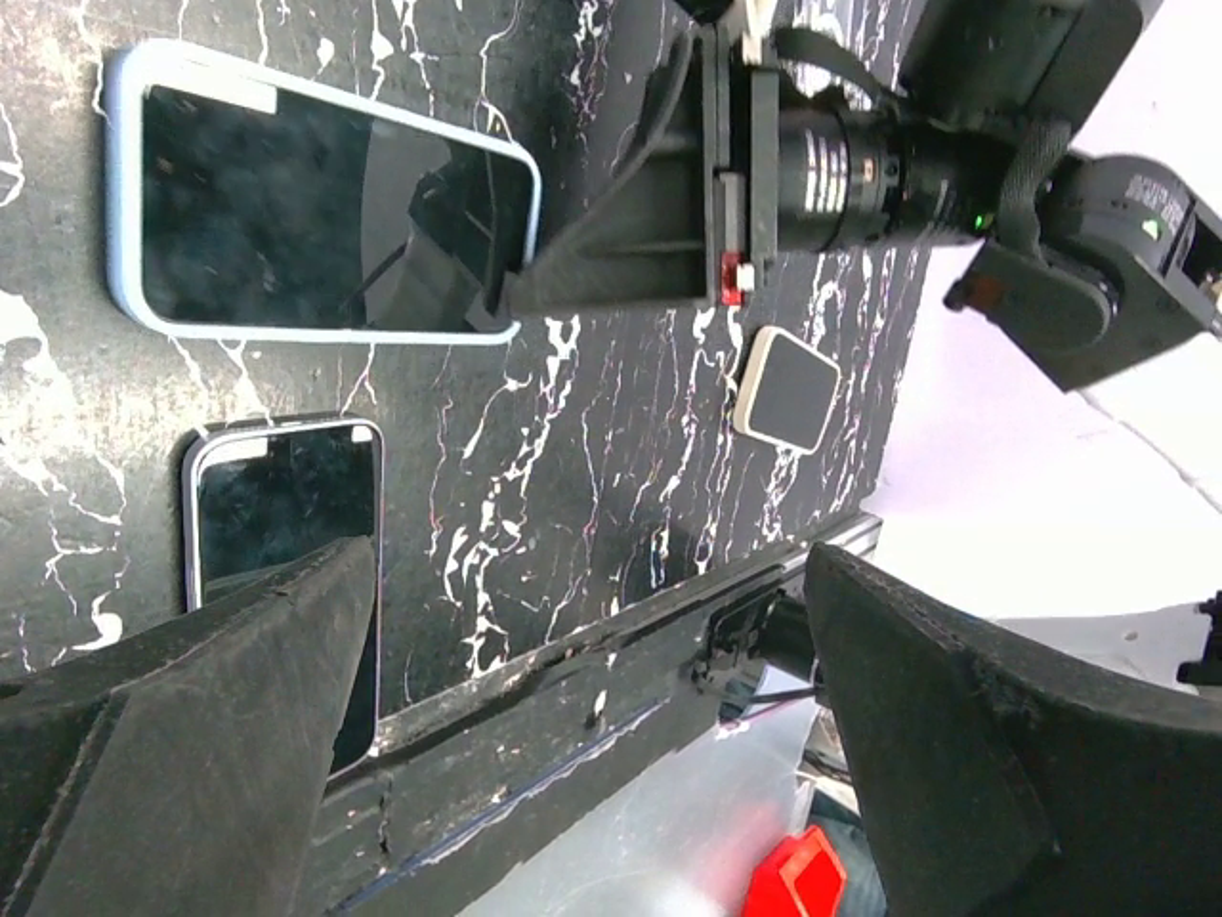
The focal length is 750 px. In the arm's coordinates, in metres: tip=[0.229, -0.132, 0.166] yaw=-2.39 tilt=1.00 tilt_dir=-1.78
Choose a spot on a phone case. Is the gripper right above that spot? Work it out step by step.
Phone case: at (163, 62)
Going straight down, the gripper lands at: (215, 413)
Offset right in the image ~ -0.002 m
Offset up in the image ~ 0.098 m
Image right, in the arm's axes = (cos(yaw), sin(yaw)) = (cos(-2.39), sin(-2.39)) = (-0.731, -0.683)
Image up, in the arm's axes = (-sin(yaw), cos(yaw)) = (0.683, -0.731)
Move = offset right * image right + offset up * image up = -0.002 * (-0.731, -0.683) + 0.098 * (0.683, -0.731) = (0.068, -0.070) m
Target = tip + move = (0.229, -0.132) + (0.068, -0.070) = (0.297, -0.202) m
Distance to move = sqrt(0.068**2 + (-0.070)**2) = 0.098 m
Lined up (within 0.02 m)? 0.098 >= 0.02, so no
